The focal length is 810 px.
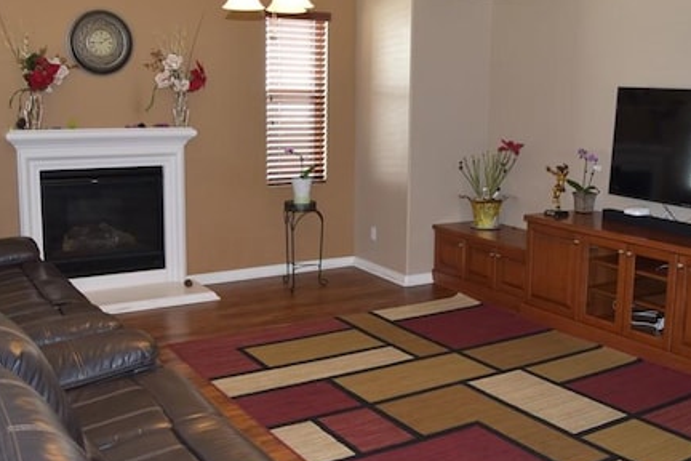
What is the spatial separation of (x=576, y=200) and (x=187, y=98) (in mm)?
3113

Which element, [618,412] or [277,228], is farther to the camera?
[277,228]

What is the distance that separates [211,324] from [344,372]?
1.34 m

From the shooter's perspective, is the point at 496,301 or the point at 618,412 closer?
the point at 618,412

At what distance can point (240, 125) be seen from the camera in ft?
22.1

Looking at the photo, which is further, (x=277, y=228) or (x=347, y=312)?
(x=277, y=228)

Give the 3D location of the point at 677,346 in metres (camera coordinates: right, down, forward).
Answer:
(1.97, 0.69, 4.71)

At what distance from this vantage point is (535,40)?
6249 millimetres

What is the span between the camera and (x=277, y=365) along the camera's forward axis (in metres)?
4.83

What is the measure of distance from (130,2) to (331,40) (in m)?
1.70

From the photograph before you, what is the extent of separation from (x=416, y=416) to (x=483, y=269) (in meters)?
2.36

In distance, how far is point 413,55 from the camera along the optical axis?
6406 mm

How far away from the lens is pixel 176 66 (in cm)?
621

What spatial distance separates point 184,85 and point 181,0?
2.26 ft

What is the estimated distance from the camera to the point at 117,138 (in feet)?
19.9

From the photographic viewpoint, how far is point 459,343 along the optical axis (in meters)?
5.25

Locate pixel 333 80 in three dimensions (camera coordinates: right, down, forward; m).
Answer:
(-0.10, -1.31, 7.05)

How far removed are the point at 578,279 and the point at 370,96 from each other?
260cm

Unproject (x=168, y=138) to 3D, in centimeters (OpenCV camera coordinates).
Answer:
(-135, -71, 628)

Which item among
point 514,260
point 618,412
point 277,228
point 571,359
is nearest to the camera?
point 618,412

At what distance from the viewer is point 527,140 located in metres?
6.43

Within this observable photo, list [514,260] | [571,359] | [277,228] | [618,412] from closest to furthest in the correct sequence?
[618,412] < [571,359] < [514,260] < [277,228]

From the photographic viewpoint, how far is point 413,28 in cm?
636
